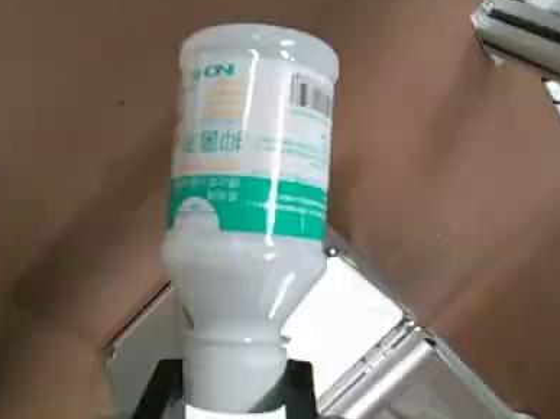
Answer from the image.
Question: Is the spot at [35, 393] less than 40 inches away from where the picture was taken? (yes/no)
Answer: yes

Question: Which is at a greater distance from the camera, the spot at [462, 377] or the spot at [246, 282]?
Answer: the spot at [462, 377]

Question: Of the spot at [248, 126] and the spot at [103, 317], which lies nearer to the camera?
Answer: the spot at [248, 126]

